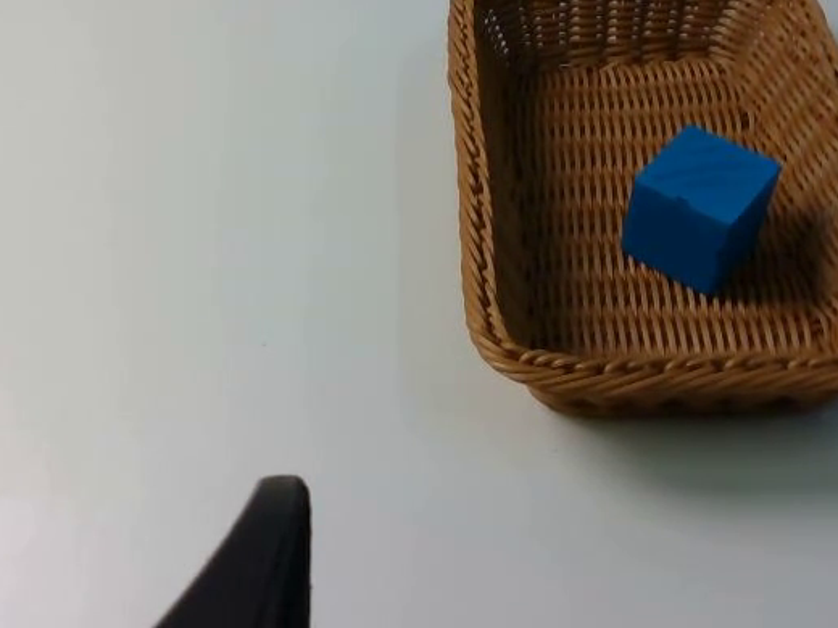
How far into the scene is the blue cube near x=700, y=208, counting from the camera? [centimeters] 45.9
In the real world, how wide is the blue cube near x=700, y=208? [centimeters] 6.7
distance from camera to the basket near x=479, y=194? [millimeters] 475
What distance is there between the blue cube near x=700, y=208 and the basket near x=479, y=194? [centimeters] 10.1
